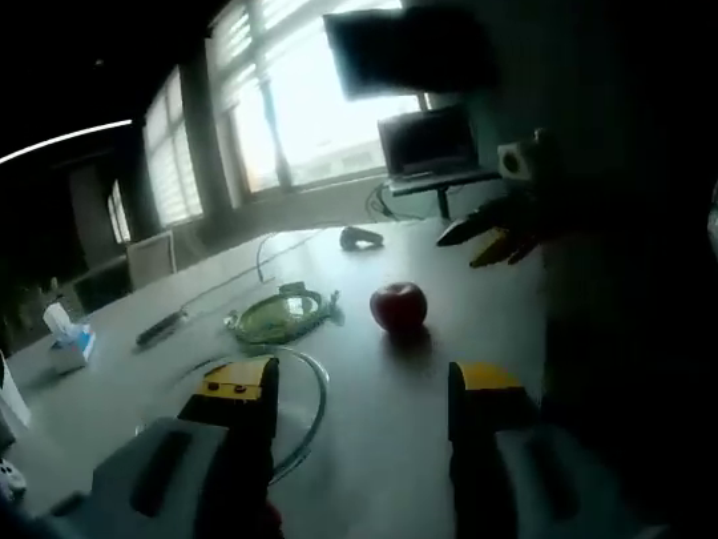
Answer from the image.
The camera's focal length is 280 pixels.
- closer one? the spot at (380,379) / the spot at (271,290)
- Should be the spot at (380,379).
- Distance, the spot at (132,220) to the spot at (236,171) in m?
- 4.16 m
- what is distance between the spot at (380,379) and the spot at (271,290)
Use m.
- 0.38 m
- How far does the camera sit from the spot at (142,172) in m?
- Maybe 3.43 m.
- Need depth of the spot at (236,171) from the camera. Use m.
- I'd say 2.16 m.
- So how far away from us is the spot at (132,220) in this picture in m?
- Approximately 4.32 m.
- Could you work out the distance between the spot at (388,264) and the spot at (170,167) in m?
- My estimate is 3.59 m.
